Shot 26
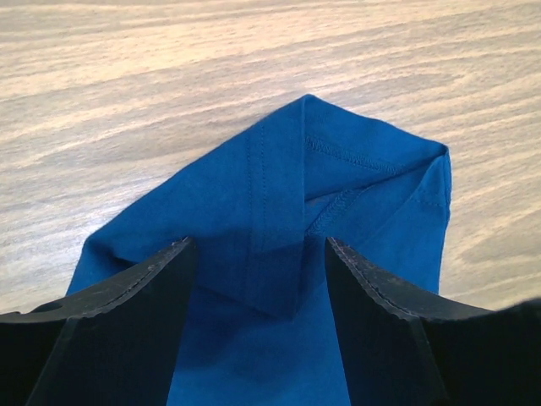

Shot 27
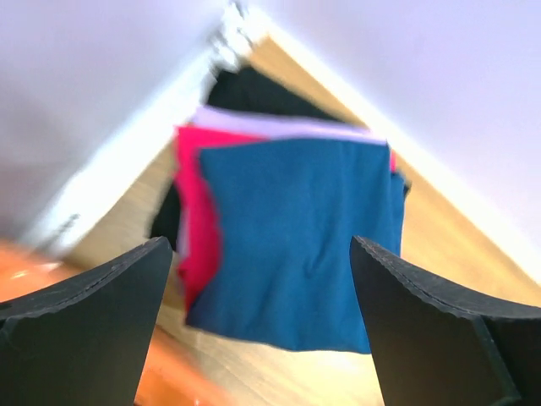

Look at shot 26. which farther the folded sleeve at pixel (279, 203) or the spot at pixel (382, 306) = folded sleeve at pixel (279, 203)
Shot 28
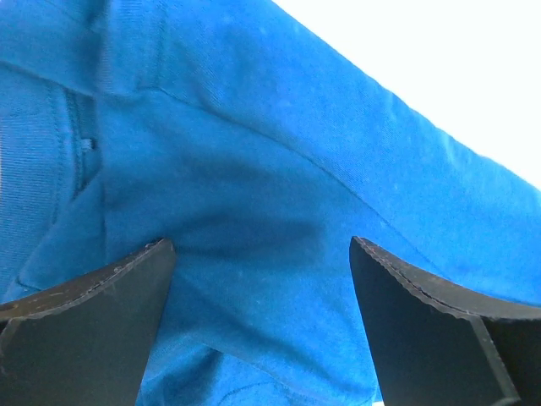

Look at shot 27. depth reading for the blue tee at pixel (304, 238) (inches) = 12.8
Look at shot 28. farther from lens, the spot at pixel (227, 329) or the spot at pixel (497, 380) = spot at pixel (227, 329)
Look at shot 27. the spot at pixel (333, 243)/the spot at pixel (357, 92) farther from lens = spot at pixel (357, 92)
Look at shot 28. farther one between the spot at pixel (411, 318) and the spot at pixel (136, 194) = spot at pixel (136, 194)
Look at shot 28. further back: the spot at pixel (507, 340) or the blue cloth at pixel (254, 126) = blue cloth at pixel (254, 126)
